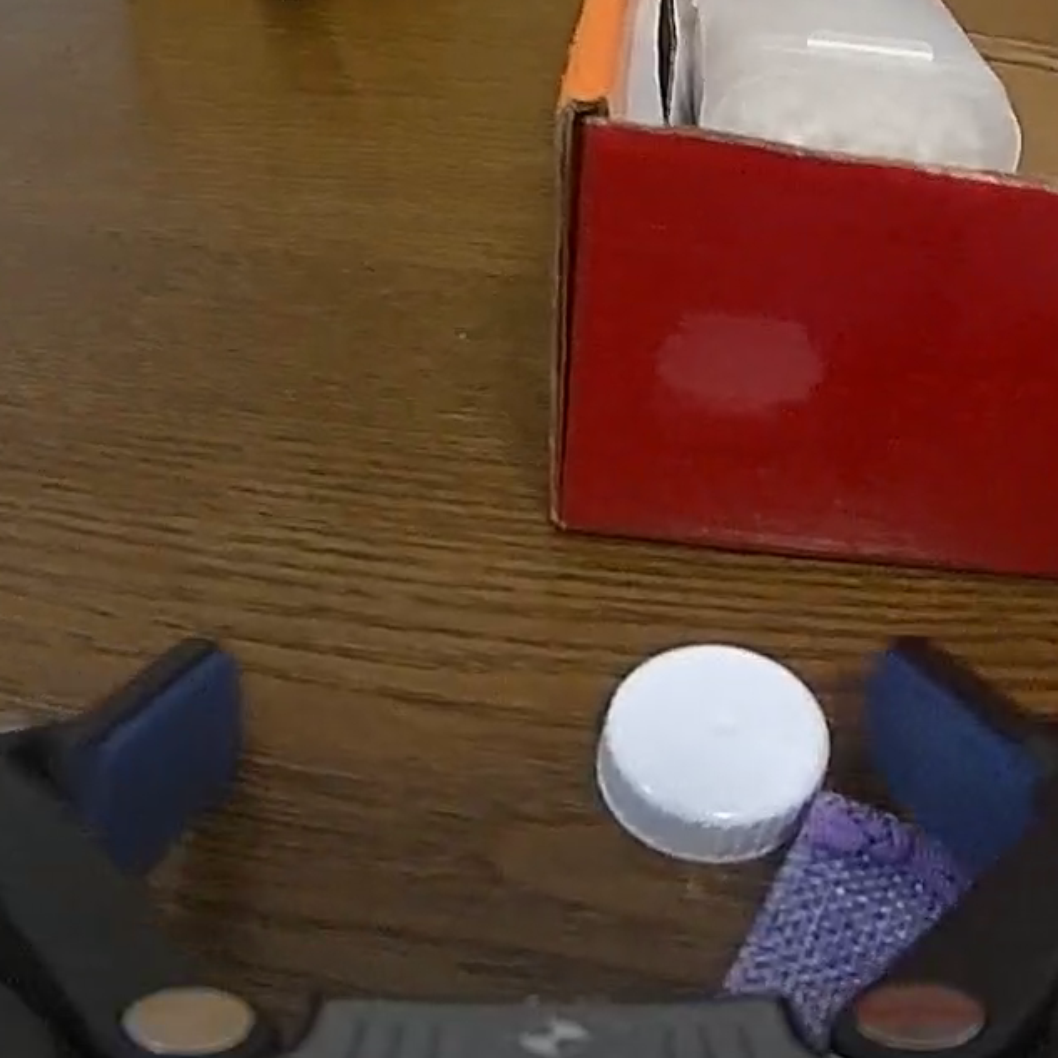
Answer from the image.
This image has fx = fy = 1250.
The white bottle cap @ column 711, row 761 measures 1.1 inches across.
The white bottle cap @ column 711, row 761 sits 5.9 inches from the camera.
